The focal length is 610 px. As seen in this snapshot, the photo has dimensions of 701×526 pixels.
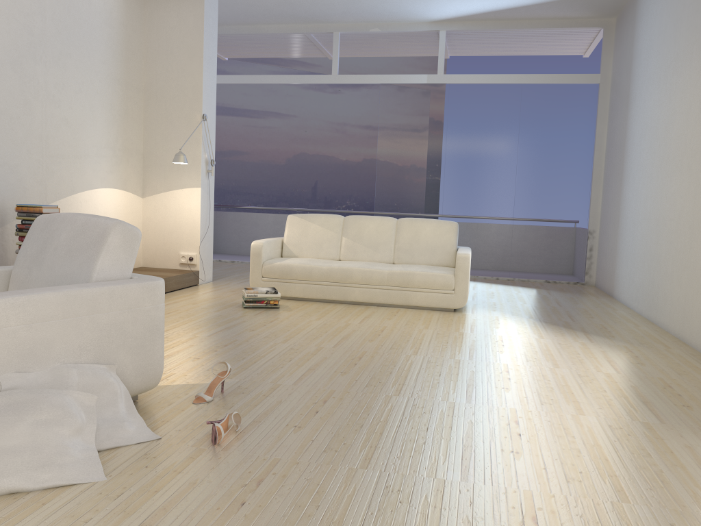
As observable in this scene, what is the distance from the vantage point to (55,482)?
6.43 ft

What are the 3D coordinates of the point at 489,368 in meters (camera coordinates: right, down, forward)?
(0.85, 0.64, 3.70)

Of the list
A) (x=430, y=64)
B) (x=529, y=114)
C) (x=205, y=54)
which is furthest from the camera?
(x=430, y=64)

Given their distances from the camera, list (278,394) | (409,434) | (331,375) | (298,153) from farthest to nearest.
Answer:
(298,153) > (331,375) > (278,394) > (409,434)

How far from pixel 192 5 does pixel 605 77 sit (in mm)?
5376

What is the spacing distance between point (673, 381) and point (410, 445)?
2.02 metres

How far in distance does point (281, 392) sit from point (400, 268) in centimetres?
296

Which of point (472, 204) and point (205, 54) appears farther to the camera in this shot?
point (472, 204)

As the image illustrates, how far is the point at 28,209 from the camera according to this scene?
4689 mm

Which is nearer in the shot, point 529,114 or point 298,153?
point 529,114

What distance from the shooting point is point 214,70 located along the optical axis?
688 centimetres

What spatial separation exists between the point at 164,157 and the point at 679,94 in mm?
5154

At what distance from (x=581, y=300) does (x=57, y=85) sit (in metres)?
5.79

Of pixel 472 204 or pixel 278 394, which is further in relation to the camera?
pixel 472 204

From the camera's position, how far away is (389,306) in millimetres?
5844

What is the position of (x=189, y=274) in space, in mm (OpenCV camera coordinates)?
(-1745, 130, 6572)

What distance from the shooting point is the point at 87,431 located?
85.4 inches

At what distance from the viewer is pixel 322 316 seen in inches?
206

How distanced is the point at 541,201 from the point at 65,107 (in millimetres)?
6064

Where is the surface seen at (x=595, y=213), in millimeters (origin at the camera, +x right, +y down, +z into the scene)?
(3352, -680, 8316)

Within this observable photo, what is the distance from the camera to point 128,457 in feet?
7.25

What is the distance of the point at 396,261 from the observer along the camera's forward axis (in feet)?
20.8

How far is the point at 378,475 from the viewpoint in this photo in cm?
215
